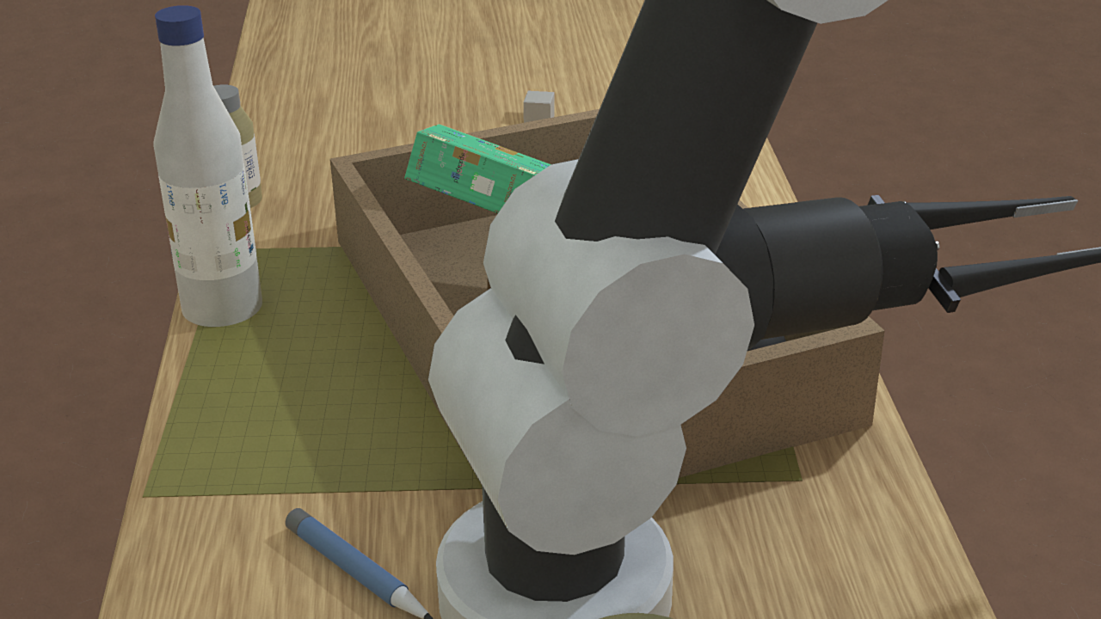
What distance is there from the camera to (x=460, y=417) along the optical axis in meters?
0.76

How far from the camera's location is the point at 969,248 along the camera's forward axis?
2608 mm

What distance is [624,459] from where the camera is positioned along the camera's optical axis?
0.74 metres

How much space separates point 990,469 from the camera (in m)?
2.09

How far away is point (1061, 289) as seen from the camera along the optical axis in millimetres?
2491

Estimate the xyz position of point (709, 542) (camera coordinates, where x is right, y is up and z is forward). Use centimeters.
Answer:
(9.5, -13.9, 88.8)

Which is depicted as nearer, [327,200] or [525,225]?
[525,225]

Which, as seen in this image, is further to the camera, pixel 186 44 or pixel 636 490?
pixel 186 44

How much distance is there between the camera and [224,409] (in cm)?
100.6

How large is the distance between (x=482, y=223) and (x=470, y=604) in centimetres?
48.1

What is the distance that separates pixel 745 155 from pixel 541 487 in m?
0.19

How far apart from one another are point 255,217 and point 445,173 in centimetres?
23.0

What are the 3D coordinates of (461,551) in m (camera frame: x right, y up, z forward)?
(-0.050, -0.136, 0.831)

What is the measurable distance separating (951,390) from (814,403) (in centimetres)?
136.9

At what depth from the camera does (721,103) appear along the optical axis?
26.52 inches

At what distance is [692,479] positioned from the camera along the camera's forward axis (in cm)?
93.7
